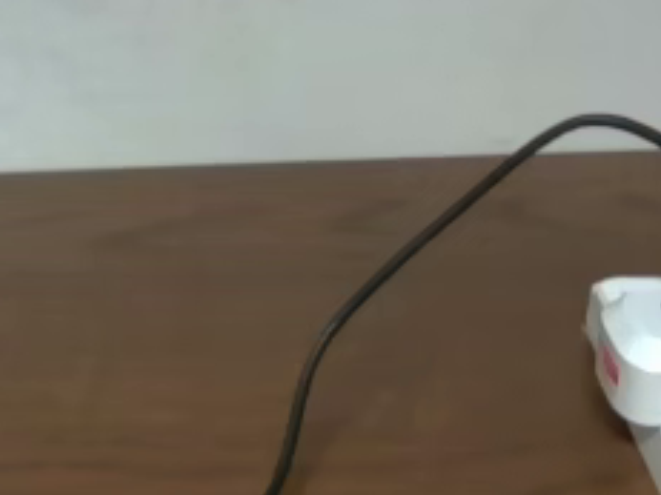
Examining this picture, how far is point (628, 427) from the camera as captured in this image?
1.234ft

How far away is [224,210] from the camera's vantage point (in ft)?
1.86

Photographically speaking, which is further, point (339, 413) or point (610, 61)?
point (610, 61)

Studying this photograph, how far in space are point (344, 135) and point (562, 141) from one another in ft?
0.48

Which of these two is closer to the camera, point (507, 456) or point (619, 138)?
point (507, 456)

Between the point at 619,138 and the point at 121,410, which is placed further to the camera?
the point at 619,138

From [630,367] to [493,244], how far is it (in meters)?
0.19

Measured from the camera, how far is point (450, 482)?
1.147 ft

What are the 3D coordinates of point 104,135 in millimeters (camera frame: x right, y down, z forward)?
(-151, -74, 619)

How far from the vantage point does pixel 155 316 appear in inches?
18.14

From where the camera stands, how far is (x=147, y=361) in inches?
16.82

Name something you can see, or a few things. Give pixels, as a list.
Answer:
- cable (307,390)

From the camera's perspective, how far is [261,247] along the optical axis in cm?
52.3

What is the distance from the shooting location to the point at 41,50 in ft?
1.94

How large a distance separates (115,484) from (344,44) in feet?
1.11

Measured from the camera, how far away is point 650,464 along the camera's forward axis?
13.61 inches

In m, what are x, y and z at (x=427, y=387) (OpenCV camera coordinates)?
(0.042, 0.061, 0.404)

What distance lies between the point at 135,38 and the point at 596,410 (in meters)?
0.37
